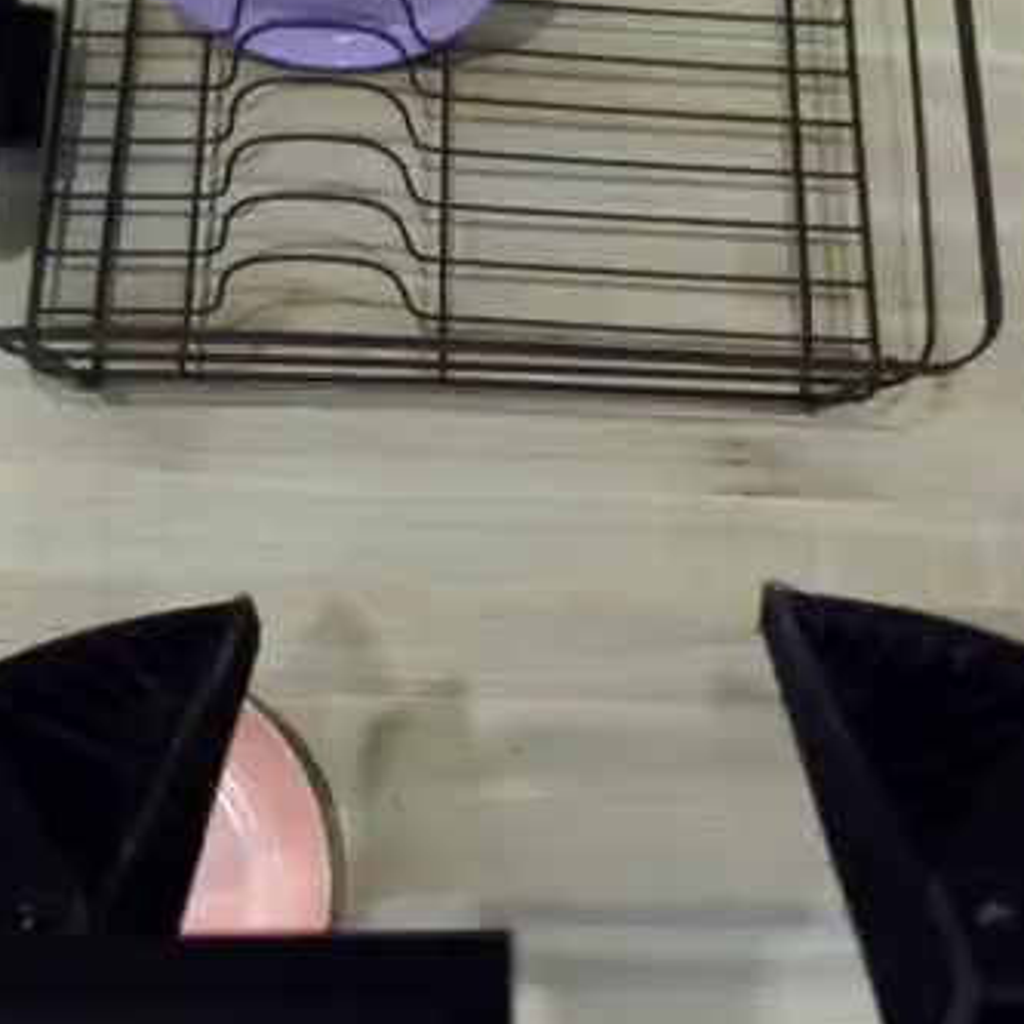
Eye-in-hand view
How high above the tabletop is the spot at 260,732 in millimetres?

18 millimeters.

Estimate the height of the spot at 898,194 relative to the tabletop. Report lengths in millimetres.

0 millimeters.

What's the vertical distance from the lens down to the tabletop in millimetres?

468 millimeters.

